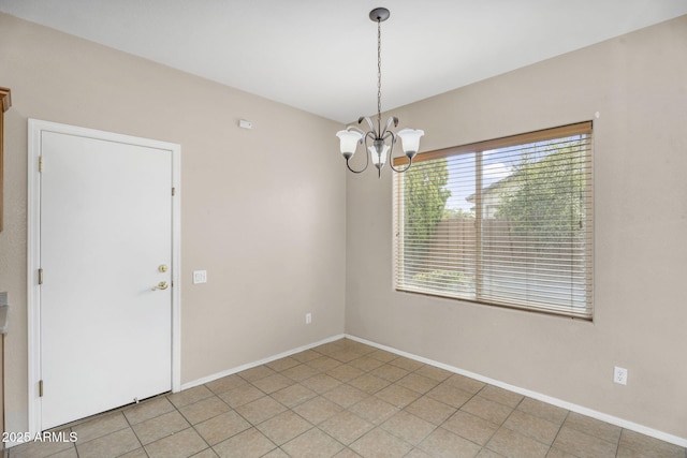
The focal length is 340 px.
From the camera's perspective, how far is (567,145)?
2.75 m

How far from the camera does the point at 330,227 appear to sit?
4297mm

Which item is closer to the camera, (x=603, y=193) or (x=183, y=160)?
(x=603, y=193)

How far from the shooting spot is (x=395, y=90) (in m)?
3.41

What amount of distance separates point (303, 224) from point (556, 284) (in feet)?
8.43

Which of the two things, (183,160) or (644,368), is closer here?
(644,368)

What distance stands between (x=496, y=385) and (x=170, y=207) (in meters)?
3.27

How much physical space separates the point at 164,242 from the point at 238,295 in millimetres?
880

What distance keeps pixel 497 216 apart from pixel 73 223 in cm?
342

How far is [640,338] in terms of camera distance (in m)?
2.39

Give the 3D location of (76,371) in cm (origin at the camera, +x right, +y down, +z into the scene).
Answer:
(-193, 103, 248)

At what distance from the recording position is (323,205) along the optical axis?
13.8 ft

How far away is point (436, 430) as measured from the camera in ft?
7.97

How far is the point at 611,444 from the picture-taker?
2.26 m

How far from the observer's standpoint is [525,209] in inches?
117

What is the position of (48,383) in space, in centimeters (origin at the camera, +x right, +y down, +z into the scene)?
(-204, 107, 237)

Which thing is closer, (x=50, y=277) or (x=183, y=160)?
(x=50, y=277)

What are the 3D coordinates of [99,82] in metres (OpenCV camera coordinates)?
(-1.83, -1.10, 2.57)

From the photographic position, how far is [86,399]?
2.52 meters

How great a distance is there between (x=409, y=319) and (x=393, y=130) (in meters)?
2.13

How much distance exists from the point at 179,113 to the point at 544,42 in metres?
2.97
